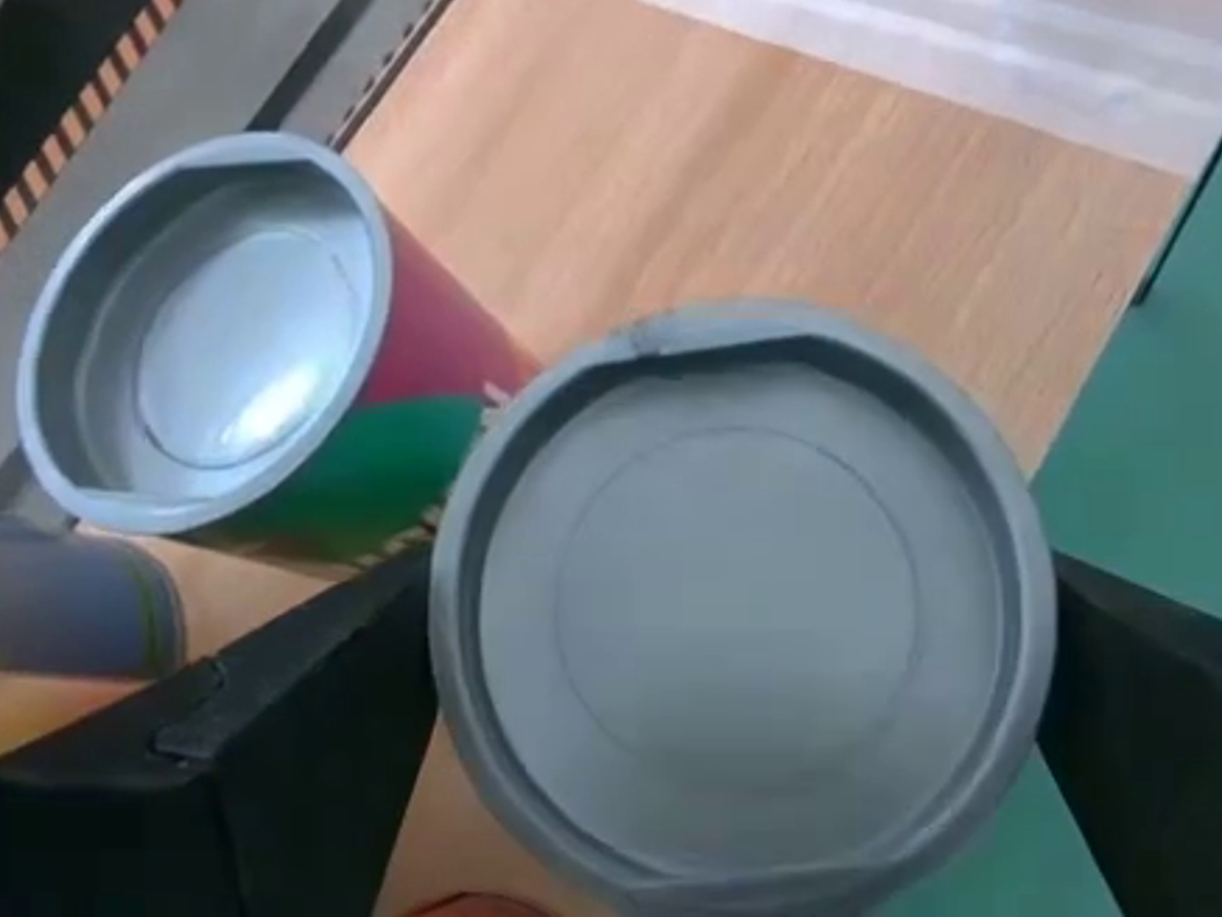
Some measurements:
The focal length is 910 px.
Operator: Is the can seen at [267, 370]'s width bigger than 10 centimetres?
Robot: No.
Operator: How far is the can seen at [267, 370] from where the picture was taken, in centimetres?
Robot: The camera is separated from the can seen at [267, 370] by 13.7 centimetres.
